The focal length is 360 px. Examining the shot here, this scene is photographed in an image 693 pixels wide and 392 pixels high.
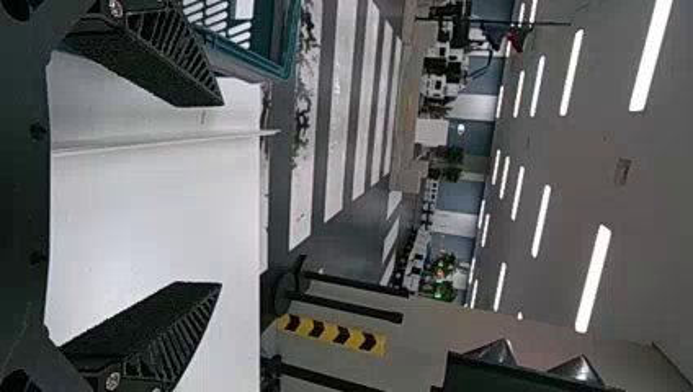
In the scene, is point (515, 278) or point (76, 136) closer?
point (76, 136)

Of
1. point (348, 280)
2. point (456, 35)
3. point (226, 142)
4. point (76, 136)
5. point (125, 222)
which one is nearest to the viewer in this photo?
point (76, 136)

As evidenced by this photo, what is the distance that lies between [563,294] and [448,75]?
631.4 cm

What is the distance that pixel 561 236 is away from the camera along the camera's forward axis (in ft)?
16.048

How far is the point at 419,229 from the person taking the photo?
1404.6 cm

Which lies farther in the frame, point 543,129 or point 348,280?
point 543,129

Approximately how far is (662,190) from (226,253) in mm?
3469

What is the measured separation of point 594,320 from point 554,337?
53.17 inches

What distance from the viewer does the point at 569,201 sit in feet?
15.609

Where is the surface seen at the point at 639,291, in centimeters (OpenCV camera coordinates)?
(238.8, 79.4, 285.9)

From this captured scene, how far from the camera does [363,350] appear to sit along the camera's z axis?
243.0 cm

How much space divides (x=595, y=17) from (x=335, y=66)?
4.089 m

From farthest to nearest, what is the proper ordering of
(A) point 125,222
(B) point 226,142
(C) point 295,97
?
(C) point 295,97 → (B) point 226,142 → (A) point 125,222

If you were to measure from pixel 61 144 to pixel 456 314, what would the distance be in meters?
2.961

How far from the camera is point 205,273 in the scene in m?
0.498

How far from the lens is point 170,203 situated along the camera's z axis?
0.420 meters

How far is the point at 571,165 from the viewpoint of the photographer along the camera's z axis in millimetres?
4916

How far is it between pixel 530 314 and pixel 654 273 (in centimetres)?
337.8

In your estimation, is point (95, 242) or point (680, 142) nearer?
point (95, 242)

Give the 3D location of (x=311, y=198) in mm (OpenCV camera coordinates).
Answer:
(-291, 34, 2921)

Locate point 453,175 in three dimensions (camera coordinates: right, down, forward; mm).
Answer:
(4211, -741, 13979)

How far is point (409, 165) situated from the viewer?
761.0cm

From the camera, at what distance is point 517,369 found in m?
1.533
